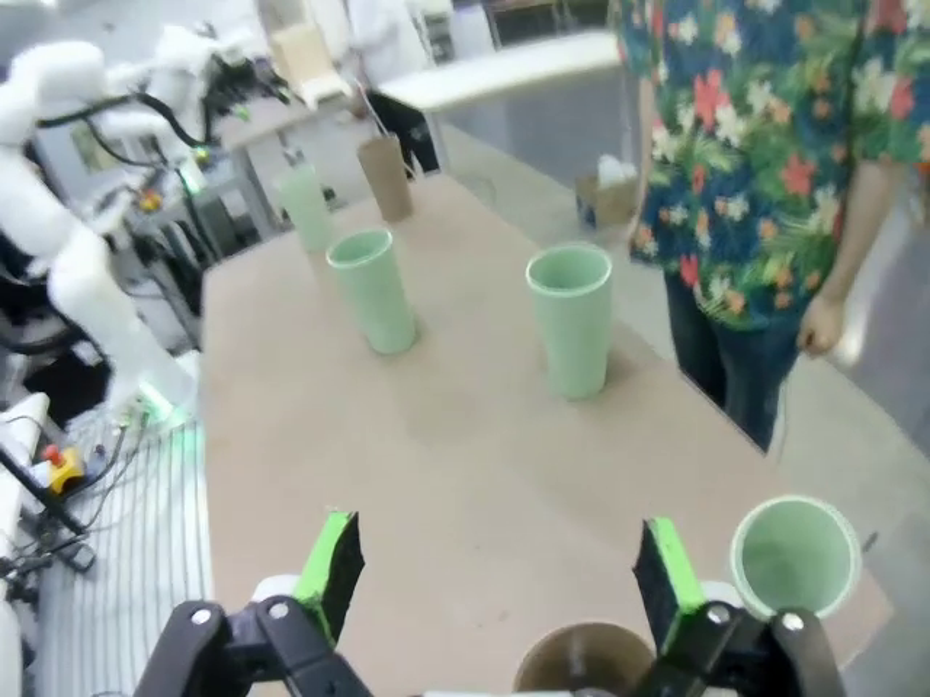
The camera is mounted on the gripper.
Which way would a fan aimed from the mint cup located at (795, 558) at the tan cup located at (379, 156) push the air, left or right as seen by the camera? left
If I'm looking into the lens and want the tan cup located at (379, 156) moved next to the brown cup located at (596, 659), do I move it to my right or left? left
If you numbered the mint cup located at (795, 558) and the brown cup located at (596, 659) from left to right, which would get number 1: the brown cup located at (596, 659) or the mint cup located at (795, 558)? the brown cup
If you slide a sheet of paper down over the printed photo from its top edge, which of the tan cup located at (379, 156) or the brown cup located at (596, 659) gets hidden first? the tan cup
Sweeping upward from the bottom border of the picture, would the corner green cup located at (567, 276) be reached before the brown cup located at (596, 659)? no
